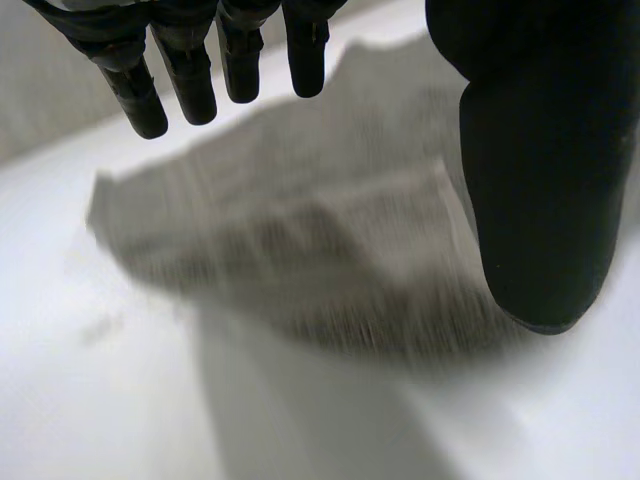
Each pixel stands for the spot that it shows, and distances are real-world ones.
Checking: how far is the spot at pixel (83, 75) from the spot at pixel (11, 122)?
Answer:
around 13.6 centimetres
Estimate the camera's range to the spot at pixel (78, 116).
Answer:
around 65.5 centimetres
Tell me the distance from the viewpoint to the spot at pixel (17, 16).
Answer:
around 56.9 centimetres
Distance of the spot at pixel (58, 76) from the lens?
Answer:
around 61.9 centimetres
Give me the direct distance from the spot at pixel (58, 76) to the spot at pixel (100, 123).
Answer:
around 8.7 centimetres
